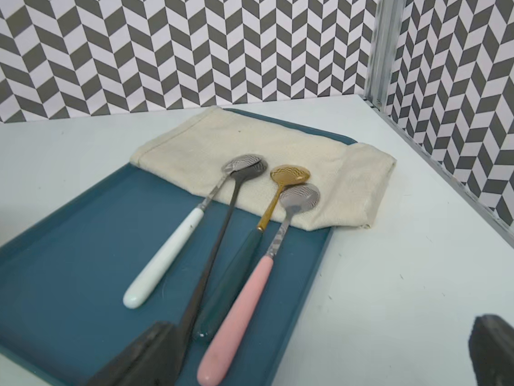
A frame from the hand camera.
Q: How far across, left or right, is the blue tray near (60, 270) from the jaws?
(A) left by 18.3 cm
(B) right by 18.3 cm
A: (A) left by 18.3 cm
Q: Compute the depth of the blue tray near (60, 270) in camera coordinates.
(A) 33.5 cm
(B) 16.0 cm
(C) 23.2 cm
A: (C) 23.2 cm
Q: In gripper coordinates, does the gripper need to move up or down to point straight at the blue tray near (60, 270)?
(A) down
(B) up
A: (A) down
